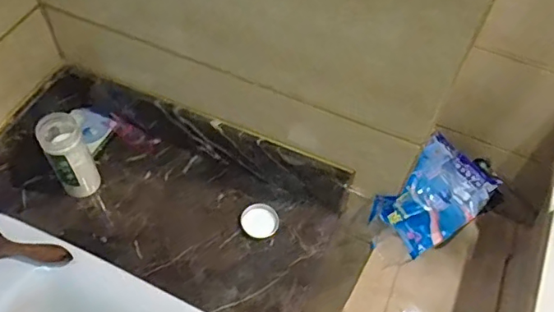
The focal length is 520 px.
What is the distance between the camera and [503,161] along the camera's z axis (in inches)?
53.18

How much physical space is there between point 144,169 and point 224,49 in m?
0.293

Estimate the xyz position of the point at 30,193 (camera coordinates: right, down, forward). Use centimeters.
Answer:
(-39.8, 6.0, 83.6)

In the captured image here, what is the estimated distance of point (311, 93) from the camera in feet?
2.203

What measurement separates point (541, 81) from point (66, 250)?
1.033 meters

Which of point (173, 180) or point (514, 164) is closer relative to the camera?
point (173, 180)

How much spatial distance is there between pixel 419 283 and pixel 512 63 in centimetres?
62.9

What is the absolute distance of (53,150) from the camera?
0.747m

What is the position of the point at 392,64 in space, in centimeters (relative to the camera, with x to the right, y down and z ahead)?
(13.2, -10.4, 59.0)

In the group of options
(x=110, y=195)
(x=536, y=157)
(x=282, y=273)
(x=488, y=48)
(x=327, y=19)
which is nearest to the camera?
(x=327, y=19)

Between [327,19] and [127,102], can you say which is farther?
[127,102]

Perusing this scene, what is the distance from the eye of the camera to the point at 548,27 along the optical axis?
1.052 metres

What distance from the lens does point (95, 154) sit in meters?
0.879

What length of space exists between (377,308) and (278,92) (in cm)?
89.8

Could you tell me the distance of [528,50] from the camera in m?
1.114

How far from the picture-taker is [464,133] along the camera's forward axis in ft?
4.423

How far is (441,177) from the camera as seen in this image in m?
0.831

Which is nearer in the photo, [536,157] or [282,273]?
[282,273]

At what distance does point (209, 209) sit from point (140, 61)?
0.895 feet

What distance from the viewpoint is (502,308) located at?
52.11 inches

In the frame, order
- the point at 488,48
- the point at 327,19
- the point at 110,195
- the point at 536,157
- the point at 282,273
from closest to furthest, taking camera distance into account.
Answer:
the point at 327,19, the point at 282,273, the point at 110,195, the point at 488,48, the point at 536,157

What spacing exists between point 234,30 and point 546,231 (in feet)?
2.593

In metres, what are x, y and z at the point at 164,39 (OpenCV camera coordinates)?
(-0.153, -0.159, 0.708)
